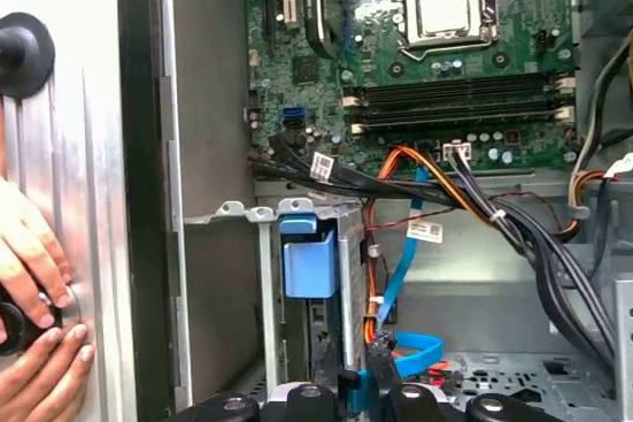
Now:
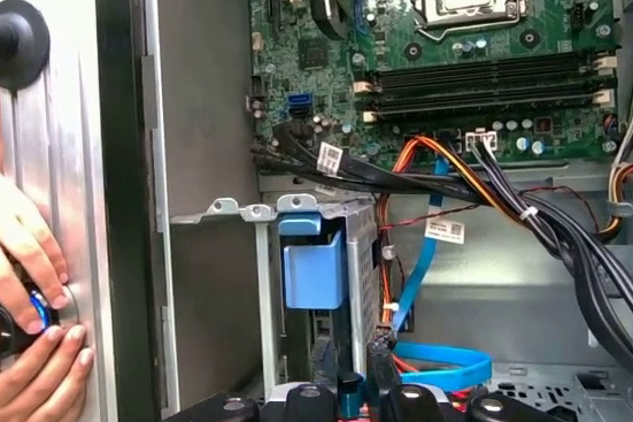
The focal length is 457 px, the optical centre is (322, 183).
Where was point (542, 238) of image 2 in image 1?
[509, 238]
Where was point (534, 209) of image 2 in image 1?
[502, 212]
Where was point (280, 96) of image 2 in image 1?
[275, 108]
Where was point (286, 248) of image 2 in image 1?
[286, 245]
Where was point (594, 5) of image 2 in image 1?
[556, 31]
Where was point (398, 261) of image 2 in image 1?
[382, 259]
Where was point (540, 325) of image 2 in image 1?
[511, 318]
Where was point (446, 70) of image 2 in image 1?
[426, 87]
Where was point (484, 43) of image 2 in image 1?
[460, 63]
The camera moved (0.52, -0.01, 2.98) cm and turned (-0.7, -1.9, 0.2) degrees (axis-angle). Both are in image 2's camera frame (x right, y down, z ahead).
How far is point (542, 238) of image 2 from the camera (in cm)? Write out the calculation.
Same point in image 1: (509, 238)
Lens distortion: small
With the camera's turn undone = (509, 238) rotated by (0.7, 1.9, -0.2) degrees = (527, 232)
Parallax in x = 527 - 542 = -15 px
Pixels from centre = 527 - 322 = 205 px
Depth = (focal length · move right - pixels from centre · move ahead) / parallax = (457 · 0.52 - 205 · 2.98) / (-15) = (237.64 - 610.9) / (-15) = -373.26 / (-15) = 24.9 cm
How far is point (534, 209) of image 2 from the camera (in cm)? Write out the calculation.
Same point in image 1: (502, 212)
Lens distortion: small
With the camera's turn undone = (502, 212) rotated by (0.7, 1.9, -0.2) degrees = (520, 206)
Parallax in x = 520 - 534 = -14 px
Pixels from centre = 520 - 322 = 198 px
Depth = (focal length · move right - pixels from centre · move ahead) / parallax = (457 · 0.52 - 198 · 2.98) / (-14) = (237.64 - 590.04) / (-14) = -352.4 / (-14) = 25.2 cm
